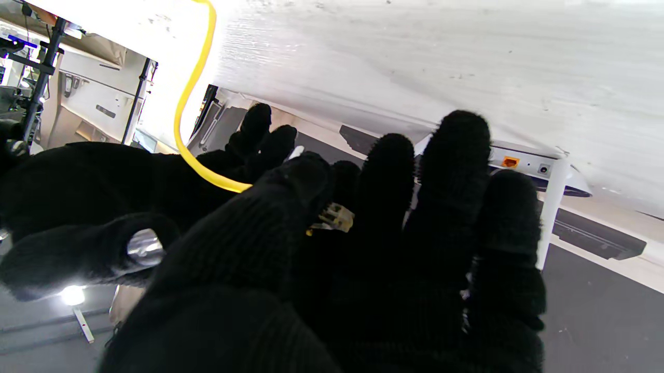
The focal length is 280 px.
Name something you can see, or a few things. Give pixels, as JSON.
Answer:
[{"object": "orange port", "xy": [510, 162]}, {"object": "clear plug", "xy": [334, 216]}]

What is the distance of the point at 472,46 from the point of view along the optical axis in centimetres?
15.9

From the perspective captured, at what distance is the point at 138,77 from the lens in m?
1.723

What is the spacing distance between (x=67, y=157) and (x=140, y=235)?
0.084m

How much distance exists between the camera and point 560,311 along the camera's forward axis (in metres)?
0.470

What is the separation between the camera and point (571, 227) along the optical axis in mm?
477

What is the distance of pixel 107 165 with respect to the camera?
6.50 inches

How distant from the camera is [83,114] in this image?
2.022 metres

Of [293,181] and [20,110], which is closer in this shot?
[293,181]

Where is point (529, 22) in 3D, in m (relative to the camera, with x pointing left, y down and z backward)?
(-0.088, -0.073, -0.123)

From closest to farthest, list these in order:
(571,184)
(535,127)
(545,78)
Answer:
(545,78)
(535,127)
(571,184)

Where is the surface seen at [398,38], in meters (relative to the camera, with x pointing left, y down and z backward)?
(-0.043, -0.096, -0.180)

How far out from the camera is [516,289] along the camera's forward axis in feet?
0.314

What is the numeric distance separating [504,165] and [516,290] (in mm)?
292

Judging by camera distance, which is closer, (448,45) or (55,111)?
(448,45)

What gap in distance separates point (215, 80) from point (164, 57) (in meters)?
0.113

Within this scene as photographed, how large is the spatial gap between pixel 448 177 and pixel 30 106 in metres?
1.710

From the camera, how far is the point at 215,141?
3.399 ft
